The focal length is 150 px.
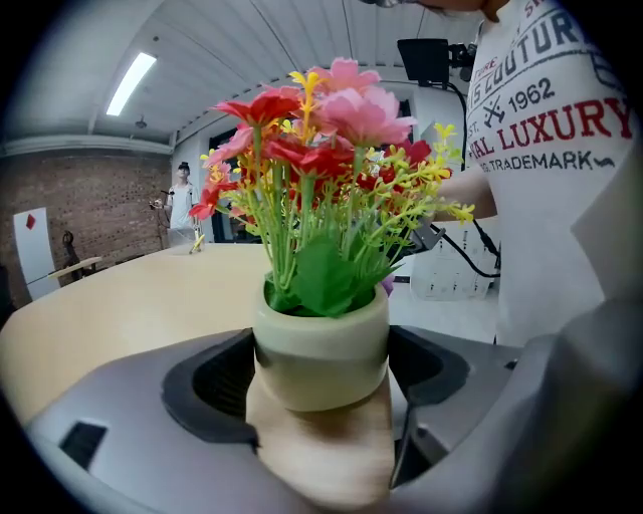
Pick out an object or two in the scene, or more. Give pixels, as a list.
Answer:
- flower pot (319, 340)

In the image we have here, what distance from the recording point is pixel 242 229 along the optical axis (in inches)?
111.90

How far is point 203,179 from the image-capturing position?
2413mm
